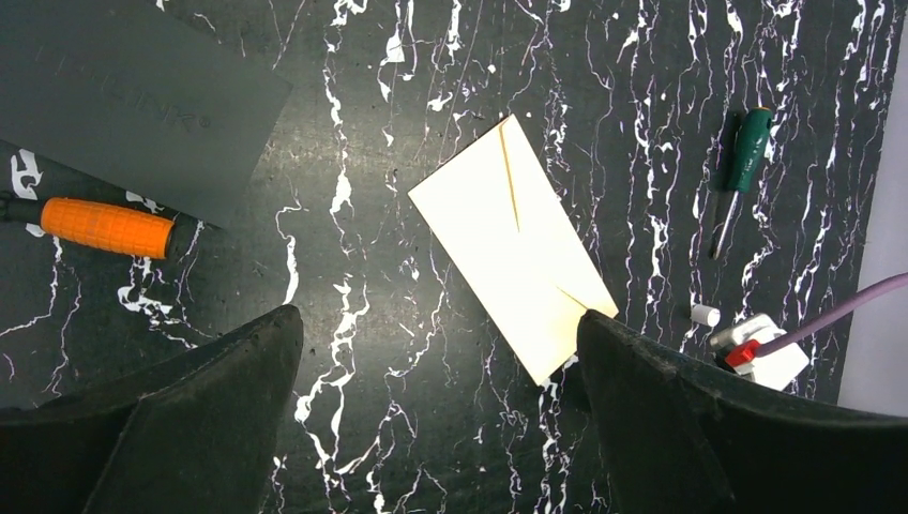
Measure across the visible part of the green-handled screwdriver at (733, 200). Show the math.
Real size ≈ 16.1 cm
Endpoints: (716, 258), (761, 107)
Size in the image = √((761 - 716)² + (258 - 107)²) = 158 px
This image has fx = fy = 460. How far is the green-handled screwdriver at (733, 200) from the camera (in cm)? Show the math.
Depth = focal length × real size / size in the image = 460 × 16.1 / 158 = 46.9 cm
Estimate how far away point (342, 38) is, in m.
0.315
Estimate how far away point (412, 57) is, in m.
0.337
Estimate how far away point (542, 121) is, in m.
0.391
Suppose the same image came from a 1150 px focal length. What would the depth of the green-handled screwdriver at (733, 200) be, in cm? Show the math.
Depth = focal length × real size / size in the image = 1150 × 16.1 / 158 = 117.2 cm
